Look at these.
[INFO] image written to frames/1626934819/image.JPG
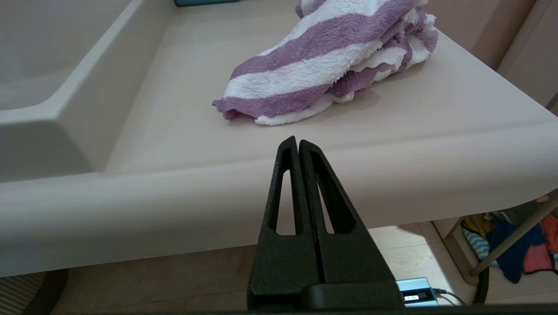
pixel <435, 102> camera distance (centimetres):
24.3
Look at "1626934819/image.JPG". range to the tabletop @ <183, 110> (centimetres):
26.2
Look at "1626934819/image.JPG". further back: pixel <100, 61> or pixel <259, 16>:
pixel <259, 16>
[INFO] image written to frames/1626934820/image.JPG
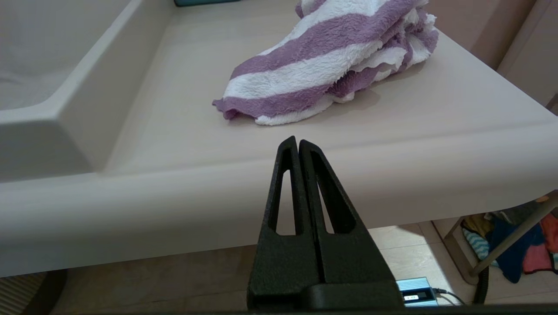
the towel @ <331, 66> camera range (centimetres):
20.6
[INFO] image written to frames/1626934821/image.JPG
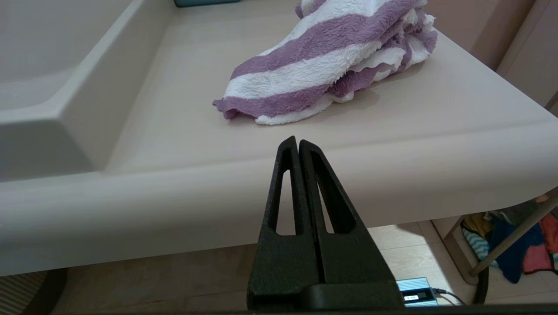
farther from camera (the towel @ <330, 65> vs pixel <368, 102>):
pixel <368, 102>
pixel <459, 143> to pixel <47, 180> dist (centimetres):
30.3
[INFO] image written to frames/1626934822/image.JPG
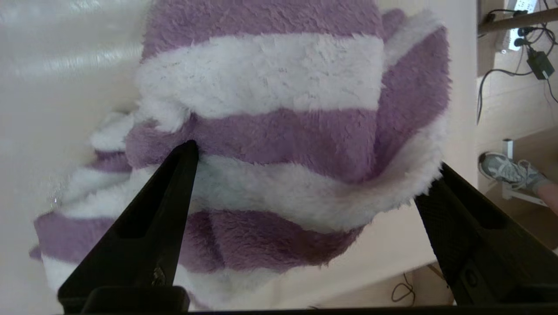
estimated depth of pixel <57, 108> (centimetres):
13.5
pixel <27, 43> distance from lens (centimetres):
12.5
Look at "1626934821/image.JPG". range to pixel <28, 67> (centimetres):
40.9
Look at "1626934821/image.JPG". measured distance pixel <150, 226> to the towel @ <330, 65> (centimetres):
17.3
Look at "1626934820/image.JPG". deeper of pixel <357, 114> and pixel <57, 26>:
pixel <57, 26>
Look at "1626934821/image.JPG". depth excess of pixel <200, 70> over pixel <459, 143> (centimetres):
10.3
